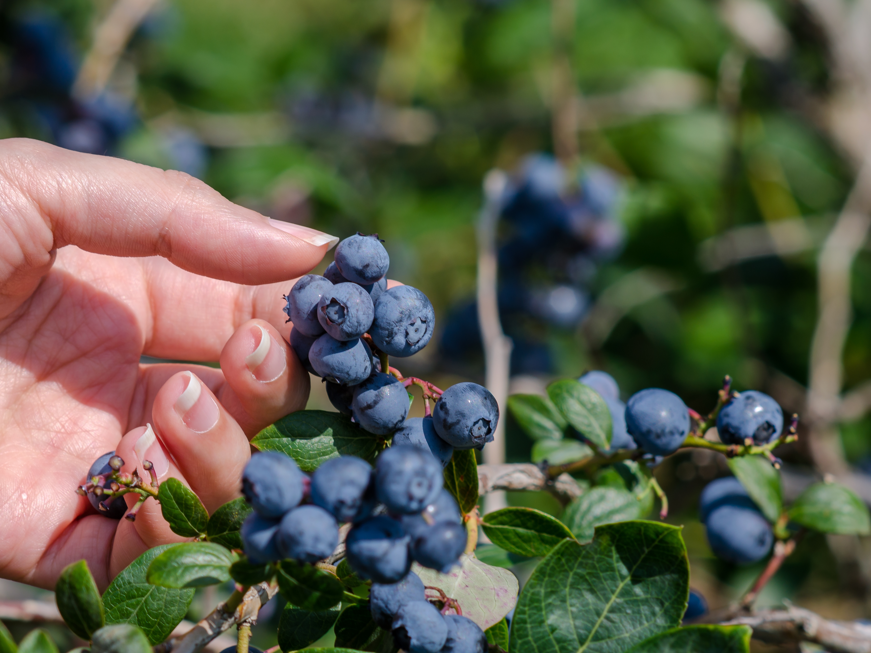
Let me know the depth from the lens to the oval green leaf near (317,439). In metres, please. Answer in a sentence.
In this image, the depth of the oval green leaf near (317,439) is roughly 0.190 metres.
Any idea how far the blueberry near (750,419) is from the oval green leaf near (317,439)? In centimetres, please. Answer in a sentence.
The straight-line distance between the blueberry near (750,419) and the oval green leaf near (317,439) is 10.0 centimetres.
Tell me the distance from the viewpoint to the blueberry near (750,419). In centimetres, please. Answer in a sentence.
Seen from the camera, the blueberry near (750,419) lies at a depth of 20.3 centimetres.
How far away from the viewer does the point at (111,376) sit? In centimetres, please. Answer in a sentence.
In camera coordinates, the point at (111,376) has a depth of 25.9 centimetres.
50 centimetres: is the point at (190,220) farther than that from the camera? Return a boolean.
False
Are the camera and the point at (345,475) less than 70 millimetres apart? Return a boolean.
False
